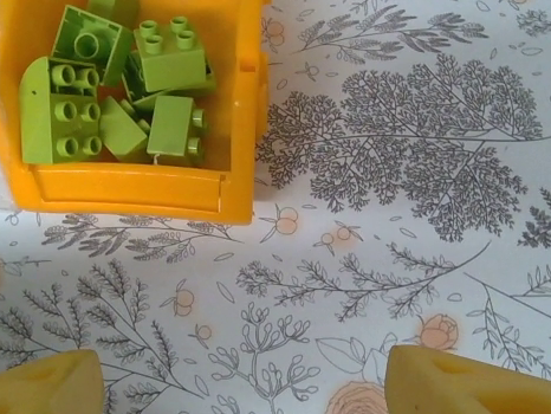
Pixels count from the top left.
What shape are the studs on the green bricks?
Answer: The studs are round, like short cylinders.
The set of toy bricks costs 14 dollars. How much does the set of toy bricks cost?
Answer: The set of toy bricks costs 14 dollars.
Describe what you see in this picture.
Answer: An orange bin with green toy bricks in it sits on a white surface printed with plants and flowers, with two yellow gripper fingers at the bottom edge.
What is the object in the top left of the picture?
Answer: An orange bin holding green bricks
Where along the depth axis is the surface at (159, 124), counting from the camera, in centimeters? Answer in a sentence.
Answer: Seen from the camera, the surface at (159, 124) lies at a depth of 22.7 cm.
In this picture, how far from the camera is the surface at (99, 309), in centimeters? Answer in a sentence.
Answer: From where the picture was taken, the surface at (99, 309) is about 24.1 cm away.
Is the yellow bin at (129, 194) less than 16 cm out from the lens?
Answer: no
